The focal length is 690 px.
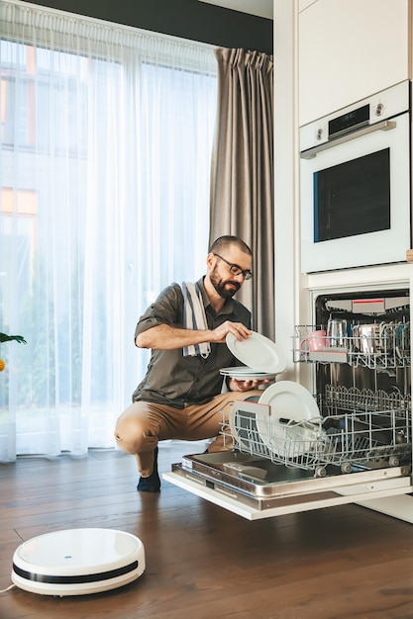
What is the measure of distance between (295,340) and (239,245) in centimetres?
54

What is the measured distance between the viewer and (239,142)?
14.4ft

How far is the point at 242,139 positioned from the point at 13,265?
166cm

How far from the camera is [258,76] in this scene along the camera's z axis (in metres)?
4.43

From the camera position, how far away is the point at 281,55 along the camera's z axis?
3.14 meters

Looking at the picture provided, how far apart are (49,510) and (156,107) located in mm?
2535

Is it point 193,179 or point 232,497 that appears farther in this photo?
point 193,179

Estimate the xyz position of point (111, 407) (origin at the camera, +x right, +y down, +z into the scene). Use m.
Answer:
(-0.56, 0.58, 4.07)

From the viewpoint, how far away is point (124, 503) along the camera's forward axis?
2838mm

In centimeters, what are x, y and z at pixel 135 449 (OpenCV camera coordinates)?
(-31, 61, 298)

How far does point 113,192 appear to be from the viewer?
408cm

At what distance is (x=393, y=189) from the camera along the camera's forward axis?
2.53 m

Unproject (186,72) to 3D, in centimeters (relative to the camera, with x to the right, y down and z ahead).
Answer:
(-12, -149, 432)

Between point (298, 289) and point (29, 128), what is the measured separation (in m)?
1.88

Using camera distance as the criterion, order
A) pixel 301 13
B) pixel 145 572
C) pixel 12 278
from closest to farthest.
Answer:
pixel 145 572 < pixel 301 13 < pixel 12 278

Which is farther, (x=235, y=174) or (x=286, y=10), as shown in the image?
(x=235, y=174)

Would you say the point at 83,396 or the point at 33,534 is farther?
the point at 83,396

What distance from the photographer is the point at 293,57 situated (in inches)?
121

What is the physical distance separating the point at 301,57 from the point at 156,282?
167cm

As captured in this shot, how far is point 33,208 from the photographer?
3895mm

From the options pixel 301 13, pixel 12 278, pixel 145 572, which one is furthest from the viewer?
pixel 12 278

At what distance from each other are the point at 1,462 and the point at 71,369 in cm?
64

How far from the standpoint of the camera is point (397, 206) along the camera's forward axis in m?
2.51
